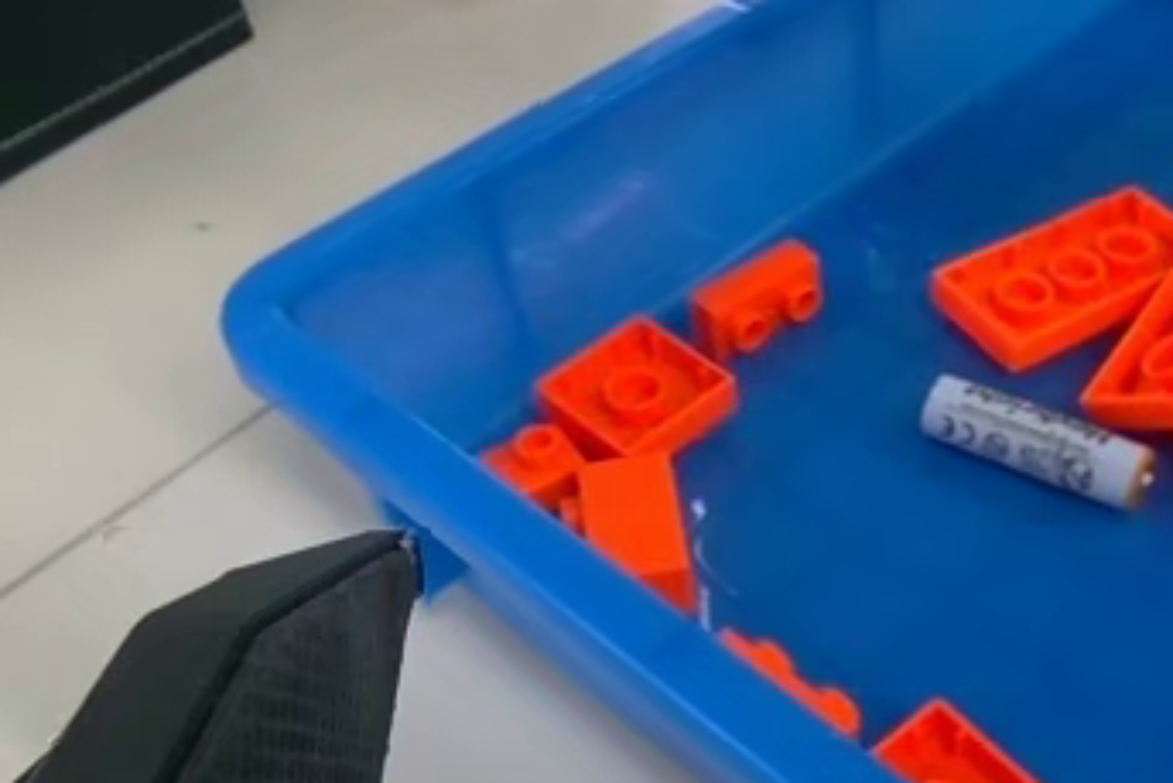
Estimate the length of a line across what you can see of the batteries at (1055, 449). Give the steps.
Actual size ≈ 4.5 cm
Opposite edges: (924, 399), (1148, 485)
Size in the image = √((1148 - 924)² + (485 - 399)²) = 240 px
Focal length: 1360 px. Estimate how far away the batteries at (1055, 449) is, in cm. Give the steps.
Depth = focal length × actual size / size in the image = 1360 × 4.5 / 240 = 25.5 cm
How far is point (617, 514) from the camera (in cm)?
23.9
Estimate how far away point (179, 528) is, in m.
0.259
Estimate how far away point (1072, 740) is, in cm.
22.1
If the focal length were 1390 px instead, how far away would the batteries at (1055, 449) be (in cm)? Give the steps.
Depth = focal length × actual size / size in the image = 1390 × 4.5 / 240 = 26.1 cm
